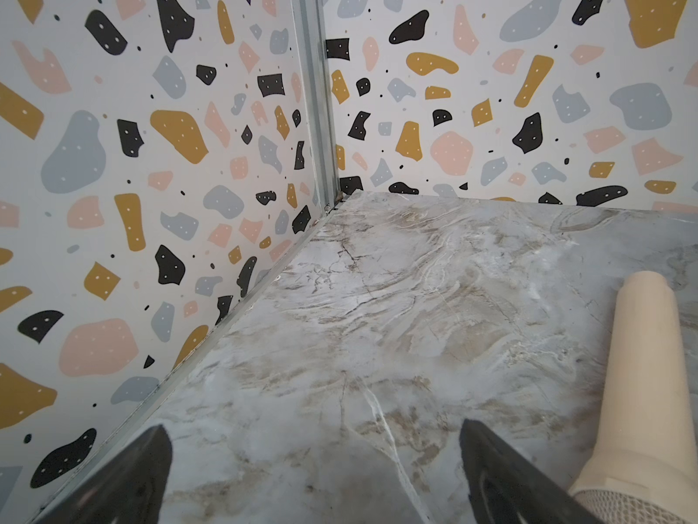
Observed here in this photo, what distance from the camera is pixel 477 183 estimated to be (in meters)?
0.468

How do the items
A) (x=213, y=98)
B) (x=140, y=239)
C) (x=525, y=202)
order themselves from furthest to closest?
(x=525, y=202) > (x=213, y=98) > (x=140, y=239)

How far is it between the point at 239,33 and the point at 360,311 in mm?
327

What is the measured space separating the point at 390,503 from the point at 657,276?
0.880ft

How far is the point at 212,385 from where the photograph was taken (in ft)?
0.767

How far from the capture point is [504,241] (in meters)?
0.368

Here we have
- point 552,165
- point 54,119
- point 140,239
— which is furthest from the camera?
point 552,165

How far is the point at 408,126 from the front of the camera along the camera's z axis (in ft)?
1.514

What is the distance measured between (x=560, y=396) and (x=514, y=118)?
0.332 metres

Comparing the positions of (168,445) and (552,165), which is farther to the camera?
(552,165)

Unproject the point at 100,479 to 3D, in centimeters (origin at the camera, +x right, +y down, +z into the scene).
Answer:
(-5.8, 4.7, 6.0)

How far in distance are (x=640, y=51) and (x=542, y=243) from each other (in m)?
0.199

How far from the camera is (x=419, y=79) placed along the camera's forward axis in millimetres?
427

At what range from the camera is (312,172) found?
0.509 meters

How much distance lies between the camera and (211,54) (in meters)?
0.309

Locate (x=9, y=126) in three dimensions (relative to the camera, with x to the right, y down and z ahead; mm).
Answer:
(-228, -85, 176)

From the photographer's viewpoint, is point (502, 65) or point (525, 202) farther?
point (525, 202)

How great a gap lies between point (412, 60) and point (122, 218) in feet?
1.307

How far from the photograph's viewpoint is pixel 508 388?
220 millimetres

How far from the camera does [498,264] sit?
1.093 ft

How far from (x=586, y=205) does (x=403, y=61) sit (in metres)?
0.304

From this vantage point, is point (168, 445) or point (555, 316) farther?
point (555, 316)

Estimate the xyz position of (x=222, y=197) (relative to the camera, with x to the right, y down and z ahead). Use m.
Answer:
(-0.156, -0.073, 0.343)
